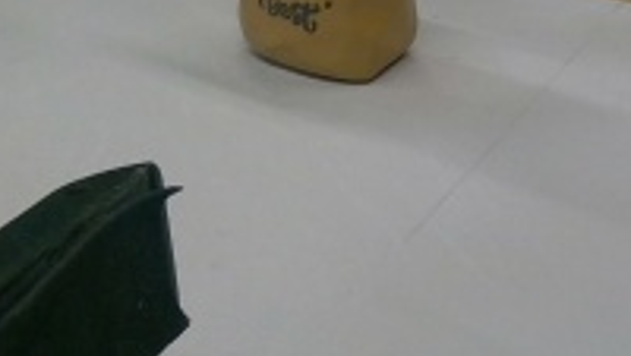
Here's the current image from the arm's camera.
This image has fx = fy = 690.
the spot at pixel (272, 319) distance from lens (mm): 203
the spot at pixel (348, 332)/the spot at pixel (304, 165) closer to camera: spot at pixel (348, 332)
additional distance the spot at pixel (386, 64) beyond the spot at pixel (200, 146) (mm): 44
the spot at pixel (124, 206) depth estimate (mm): 80
